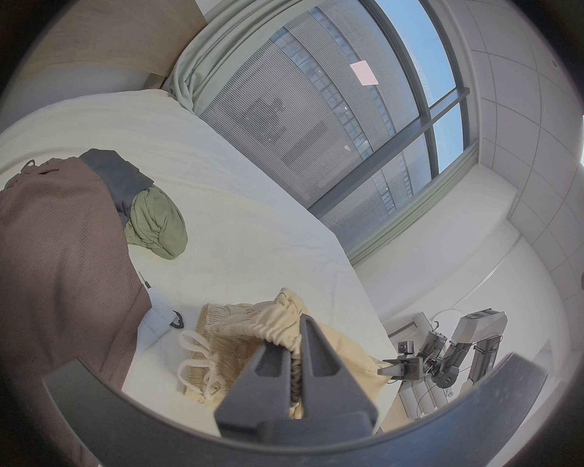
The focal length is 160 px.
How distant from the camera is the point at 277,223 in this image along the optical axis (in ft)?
2.20

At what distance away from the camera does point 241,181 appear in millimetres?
645

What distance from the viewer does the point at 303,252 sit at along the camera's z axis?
0.69 m

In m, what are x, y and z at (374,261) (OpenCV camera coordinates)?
(1.143, 0.381, 2.006)

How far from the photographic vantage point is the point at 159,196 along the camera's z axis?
224 mm

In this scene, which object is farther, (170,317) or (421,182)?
(421,182)

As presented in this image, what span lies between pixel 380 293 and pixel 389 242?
0.69 m

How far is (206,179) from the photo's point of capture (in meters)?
0.44

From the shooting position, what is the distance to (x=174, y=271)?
0.716ft

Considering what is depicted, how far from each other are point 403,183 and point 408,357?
1.90 m

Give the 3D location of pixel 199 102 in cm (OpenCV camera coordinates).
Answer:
(-54.9, -78.3, 68.2)

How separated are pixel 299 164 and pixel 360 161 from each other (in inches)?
24.38

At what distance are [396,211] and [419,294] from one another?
3.752 feet

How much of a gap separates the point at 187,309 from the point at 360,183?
1.55 m

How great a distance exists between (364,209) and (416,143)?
3.088 feet

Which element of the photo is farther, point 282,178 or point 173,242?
point 282,178

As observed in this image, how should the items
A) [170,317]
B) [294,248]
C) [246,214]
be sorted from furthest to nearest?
[294,248] → [246,214] → [170,317]

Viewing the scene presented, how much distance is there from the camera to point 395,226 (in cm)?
175.4

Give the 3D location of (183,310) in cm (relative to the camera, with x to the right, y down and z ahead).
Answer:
(-16.0, 11.4, 19.1)

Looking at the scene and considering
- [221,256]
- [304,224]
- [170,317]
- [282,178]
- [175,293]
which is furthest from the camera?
[282,178]

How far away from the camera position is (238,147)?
3.539ft

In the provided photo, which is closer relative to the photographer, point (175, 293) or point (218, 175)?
point (175, 293)

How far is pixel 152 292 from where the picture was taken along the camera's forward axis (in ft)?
0.55
